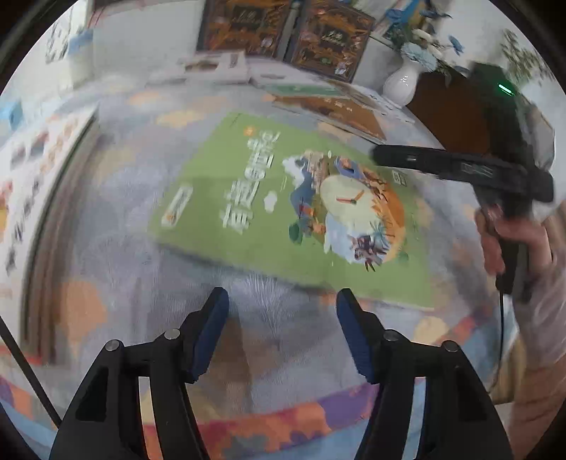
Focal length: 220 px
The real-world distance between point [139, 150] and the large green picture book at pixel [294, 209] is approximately 15cm.
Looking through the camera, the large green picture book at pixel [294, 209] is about 17cm away.
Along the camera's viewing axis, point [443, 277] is 17cm out.
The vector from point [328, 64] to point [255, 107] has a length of 37cm.
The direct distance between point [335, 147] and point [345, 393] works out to 24cm.
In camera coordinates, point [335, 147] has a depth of 23cm.
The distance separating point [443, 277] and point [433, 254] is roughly 3cm.
